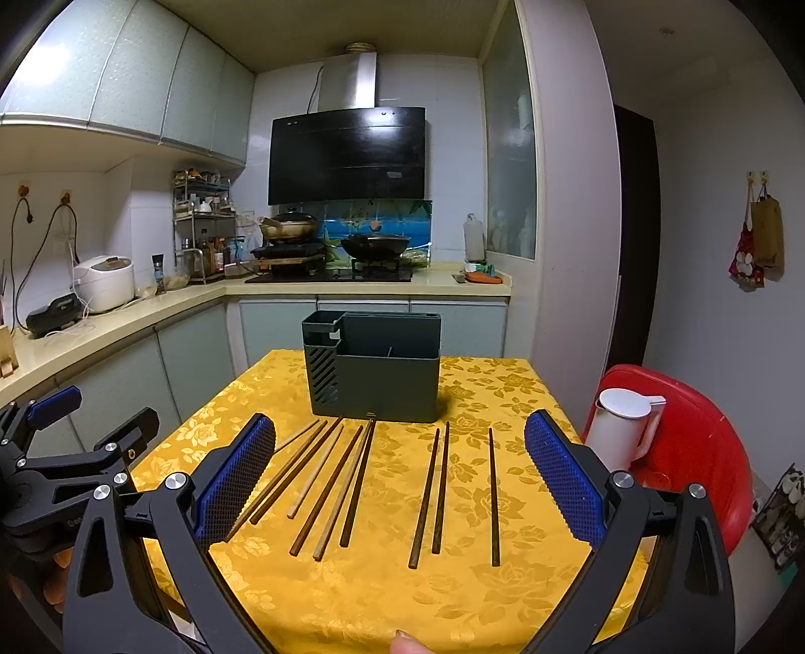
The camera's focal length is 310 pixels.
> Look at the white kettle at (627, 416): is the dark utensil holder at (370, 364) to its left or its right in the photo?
left
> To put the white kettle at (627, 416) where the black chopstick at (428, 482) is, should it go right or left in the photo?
left
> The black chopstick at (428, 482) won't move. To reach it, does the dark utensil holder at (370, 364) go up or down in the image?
down
